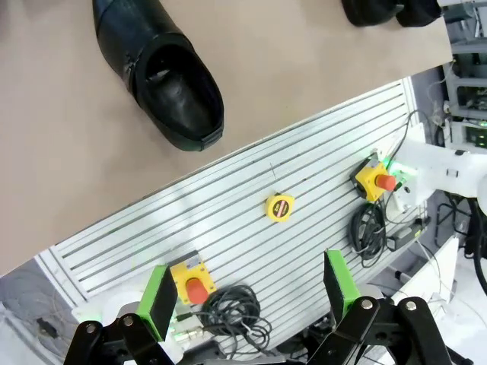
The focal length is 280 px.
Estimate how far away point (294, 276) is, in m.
0.660
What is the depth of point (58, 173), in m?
0.320
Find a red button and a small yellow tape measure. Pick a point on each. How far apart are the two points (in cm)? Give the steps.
Red button: pixel (195, 288), depth ≈ 51.6 cm
Small yellow tape measure: pixel (279, 204), depth ≈ 60.2 cm
Difference in the image plane ≈ 23.8 cm
Depth difference = 60.2 - 51.6 = 8.6 cm
Distance = √(difference in the image plane² + depth difference²) = √(23.8² + 8.6²) = 25.3 cm
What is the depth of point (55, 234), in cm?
32.6
